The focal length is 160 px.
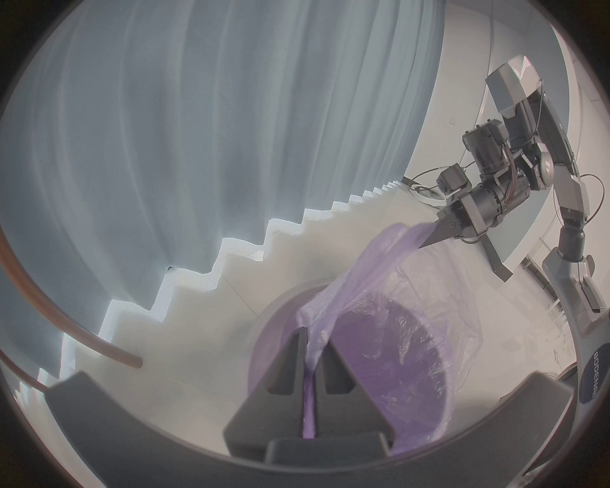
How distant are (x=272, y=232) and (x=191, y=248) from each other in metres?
0.349

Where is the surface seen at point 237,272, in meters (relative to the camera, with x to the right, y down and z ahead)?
(-0.205, 0.089, 0.484)

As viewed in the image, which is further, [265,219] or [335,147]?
[335,147]

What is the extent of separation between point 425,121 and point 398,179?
81.6 cm

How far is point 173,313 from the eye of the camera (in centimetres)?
34.3

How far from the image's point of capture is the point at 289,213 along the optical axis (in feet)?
2.154

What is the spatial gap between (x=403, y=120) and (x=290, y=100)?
40.75 inches

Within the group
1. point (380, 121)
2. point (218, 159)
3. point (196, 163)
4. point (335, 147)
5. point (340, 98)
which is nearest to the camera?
point (196, 163)

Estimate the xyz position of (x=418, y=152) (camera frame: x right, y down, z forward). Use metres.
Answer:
(1.404, -1.118, 1.603)

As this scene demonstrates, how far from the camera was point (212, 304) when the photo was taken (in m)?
0.391

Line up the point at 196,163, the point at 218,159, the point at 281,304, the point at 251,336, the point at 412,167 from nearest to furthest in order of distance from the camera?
the point at 251,336, the point at 281,304, the point at 196,163, the point at 218,159, the point at 412,167

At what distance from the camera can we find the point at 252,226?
490 mm

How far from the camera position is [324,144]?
0.590m

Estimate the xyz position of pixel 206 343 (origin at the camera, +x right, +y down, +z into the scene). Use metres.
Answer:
(-0.227, 0.232, 0.310)

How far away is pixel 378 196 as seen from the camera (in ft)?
4.040

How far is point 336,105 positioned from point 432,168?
6.123 feet

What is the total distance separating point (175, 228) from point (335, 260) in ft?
1.646

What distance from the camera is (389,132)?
34.19 inches

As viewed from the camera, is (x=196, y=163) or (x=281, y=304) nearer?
(x=281, y=304)

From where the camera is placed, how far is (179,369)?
9.82 inches

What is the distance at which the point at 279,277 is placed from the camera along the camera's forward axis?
1.629 ft

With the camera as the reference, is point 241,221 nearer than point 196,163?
No

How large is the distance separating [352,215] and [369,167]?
0.352 m
